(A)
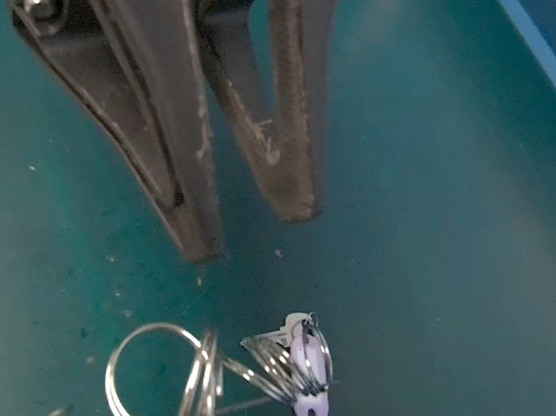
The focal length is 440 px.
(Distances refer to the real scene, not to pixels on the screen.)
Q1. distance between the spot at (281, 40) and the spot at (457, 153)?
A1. 406 mm

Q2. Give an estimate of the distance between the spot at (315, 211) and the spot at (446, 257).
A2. 316 mm

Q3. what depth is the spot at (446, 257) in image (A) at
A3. 386 mm

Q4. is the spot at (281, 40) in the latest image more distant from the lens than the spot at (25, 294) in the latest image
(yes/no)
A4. no

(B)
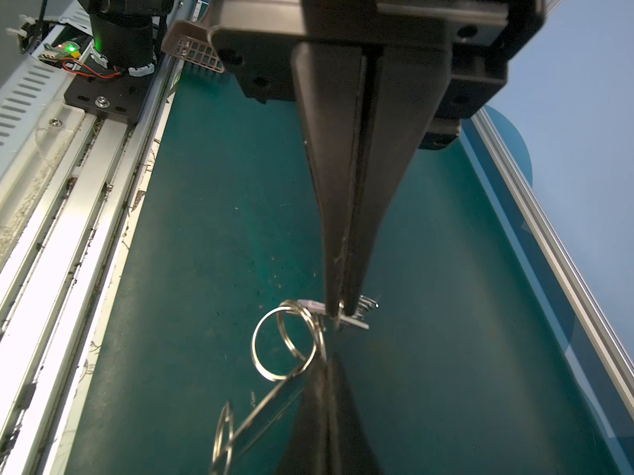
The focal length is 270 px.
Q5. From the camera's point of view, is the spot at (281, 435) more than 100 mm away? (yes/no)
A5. yes

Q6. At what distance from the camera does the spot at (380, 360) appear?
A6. 330 mm

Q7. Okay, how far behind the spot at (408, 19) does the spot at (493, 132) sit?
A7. 560 mm

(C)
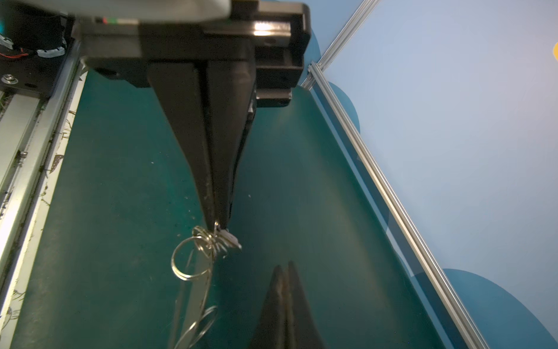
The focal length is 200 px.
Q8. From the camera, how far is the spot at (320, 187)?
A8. 546 mm

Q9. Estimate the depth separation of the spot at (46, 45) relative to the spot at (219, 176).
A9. 185 mm

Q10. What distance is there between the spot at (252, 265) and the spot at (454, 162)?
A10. 556 mm

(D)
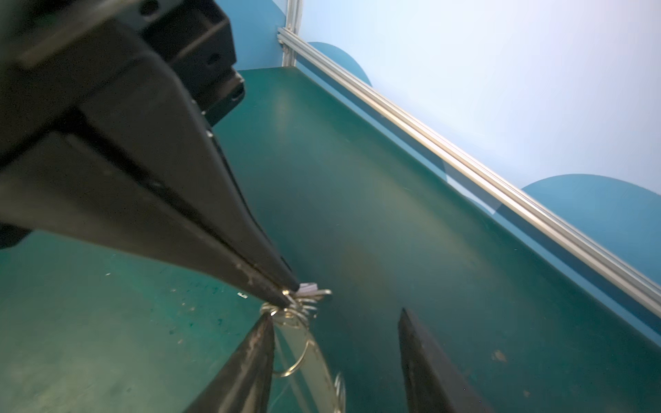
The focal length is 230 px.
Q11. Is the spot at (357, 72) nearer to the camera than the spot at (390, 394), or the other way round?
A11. the spot at (390, 394)

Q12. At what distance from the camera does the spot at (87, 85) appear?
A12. 52 mm

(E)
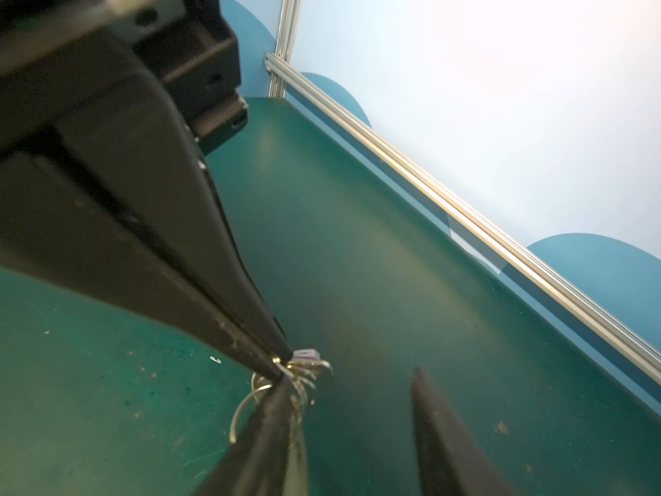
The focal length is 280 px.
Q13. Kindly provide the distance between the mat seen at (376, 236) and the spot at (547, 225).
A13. 316 mm

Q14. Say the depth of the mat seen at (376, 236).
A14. 532 mm

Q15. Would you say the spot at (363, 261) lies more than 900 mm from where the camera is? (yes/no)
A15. no

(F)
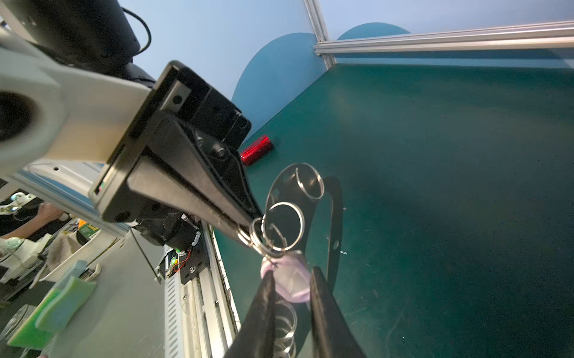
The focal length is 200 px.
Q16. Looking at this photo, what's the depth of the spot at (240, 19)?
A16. 674 mm

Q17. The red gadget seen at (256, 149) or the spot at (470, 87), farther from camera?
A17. the red gadget seen at (256, 149)

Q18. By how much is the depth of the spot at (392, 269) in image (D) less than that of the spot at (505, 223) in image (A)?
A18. 72 mm

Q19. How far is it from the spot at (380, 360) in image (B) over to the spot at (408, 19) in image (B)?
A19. 327 mm

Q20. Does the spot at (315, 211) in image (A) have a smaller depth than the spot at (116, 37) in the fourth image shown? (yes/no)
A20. no

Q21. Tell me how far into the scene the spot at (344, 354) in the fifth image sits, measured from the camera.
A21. 357 mm

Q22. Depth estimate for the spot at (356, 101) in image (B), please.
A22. 80 mm

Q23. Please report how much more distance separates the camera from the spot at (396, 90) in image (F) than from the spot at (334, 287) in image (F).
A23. 241 mm

